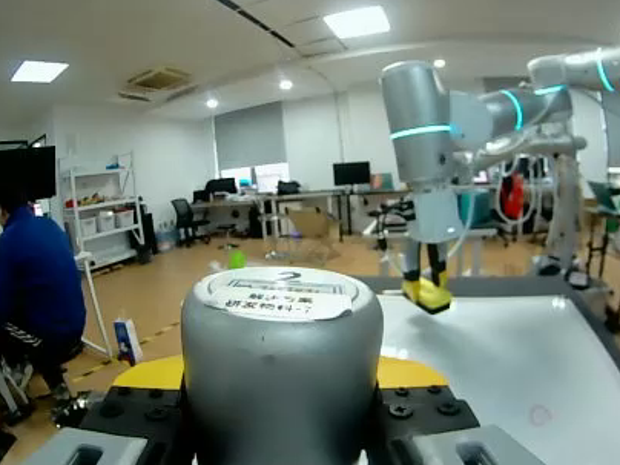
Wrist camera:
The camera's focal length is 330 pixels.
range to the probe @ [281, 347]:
64 millimeters
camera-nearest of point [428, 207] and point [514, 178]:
point [428, 207]
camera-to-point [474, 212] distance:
1506 millimeters
